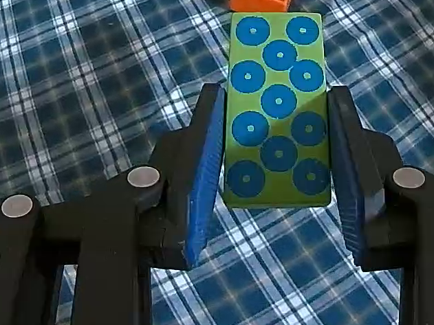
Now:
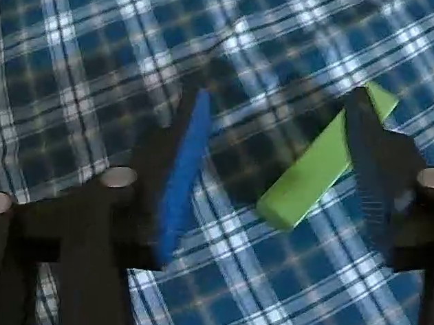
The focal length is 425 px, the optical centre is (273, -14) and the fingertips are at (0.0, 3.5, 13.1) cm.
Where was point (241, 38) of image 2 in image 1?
[176, 105]
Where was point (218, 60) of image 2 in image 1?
[157, 126]
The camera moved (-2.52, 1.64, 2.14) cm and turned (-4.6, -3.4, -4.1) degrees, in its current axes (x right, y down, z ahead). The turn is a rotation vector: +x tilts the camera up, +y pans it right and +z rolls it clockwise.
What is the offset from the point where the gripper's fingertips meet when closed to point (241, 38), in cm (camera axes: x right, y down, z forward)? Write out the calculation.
Same point in image 1: (176, 105)
Lens distortion: too large to triangulate
Estimated depth ≈ 18.9 cm
Right of the camera = (x - centre x) · depth / focal length = (241 - 273) · 18.9 / 425 = -1.4 cm
Down from the camera = (y - centre y) · depth / focal length = (38 - (-14)) · 18.9 / 425 = 2.3 cm
From the fingertips = (right, down, depth) - fingertips = (-1.4, 2.3, 18.9) - (0.0, 3.5, 13.1) = (-1.4, -1.2, 5.8) cm
Between the fingers? no
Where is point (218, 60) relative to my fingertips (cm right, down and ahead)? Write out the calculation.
Same point in image 1: (157, 126)
Lens distortion: too large to triangulate
Estimated depth ≈ 18.2 cm
Right of the camera = (x - centre x) · depth / focal length = (218 - 273) · 18.2 / 425 = -2.4 cm
Down from the camera = (y - centre y) · depth / focal length = (60 - (-14)) · 18.2 / 425 = 3.2 cm
From the fingertips = (right, down, depth) - fingertips = (-2.4, 3.2, 18.2) - (0.0, 3.5, 13.1) = (-2.4, -0.3, 5.1) cm
Between the fingers? no
